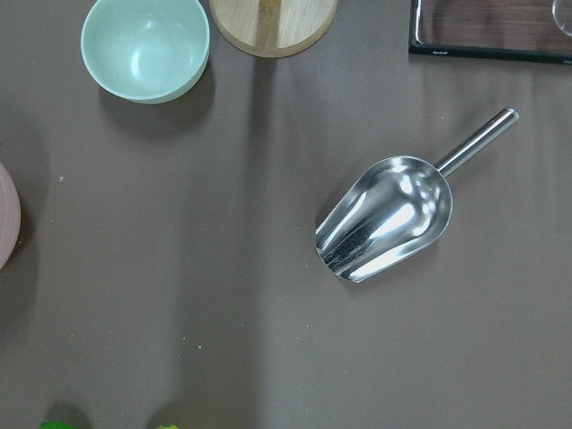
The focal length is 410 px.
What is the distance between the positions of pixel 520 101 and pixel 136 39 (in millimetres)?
440

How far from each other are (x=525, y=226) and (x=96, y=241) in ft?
1.546

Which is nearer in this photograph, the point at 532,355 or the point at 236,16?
the point at 532,355

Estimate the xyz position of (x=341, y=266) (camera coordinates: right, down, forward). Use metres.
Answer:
(0.057, 0.056, 0.434)

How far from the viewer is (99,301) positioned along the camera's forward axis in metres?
0.453

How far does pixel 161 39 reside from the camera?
0.472 meters

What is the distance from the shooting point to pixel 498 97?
1.527ft

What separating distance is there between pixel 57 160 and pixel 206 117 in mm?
177

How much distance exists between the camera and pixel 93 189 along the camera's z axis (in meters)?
0.468

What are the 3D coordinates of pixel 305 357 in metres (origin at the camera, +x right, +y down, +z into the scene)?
(0.019, 0.154, 0.439)

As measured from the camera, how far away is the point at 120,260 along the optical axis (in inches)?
18.00

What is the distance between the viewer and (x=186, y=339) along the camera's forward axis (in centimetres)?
44.5

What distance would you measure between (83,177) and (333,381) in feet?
1.171

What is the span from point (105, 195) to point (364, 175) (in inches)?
11.36

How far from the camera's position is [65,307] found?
453 millimetres

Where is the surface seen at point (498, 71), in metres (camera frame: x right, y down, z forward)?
(0.240, -0.161, 0.469)

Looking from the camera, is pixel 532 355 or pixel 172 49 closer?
pixel 532 355

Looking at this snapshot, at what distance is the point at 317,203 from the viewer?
458mm

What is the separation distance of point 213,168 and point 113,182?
0.376 feet

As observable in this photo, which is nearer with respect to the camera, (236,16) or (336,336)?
(336,336)

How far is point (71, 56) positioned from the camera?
1.599 ft
